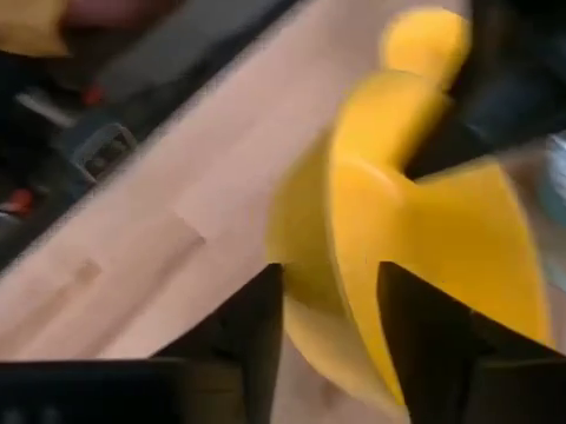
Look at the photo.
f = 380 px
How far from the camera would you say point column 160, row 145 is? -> 33.8cm
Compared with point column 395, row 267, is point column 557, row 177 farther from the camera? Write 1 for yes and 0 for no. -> 1
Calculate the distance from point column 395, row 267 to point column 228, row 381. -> 6.0cm
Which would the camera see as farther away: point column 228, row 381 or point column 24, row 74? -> point column 24, row 74
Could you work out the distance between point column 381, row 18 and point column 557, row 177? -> 23.7cm
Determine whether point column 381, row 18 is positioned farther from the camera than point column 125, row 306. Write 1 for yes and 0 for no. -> 1
